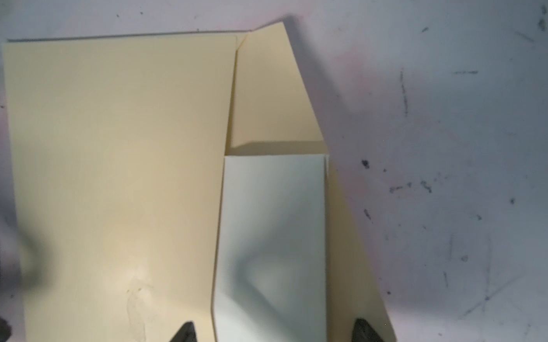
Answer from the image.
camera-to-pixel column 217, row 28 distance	11cm.
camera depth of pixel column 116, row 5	12cm.
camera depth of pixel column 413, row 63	11cm.
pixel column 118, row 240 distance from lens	12cm.
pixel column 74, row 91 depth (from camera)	12cm.
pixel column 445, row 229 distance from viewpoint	11cm.
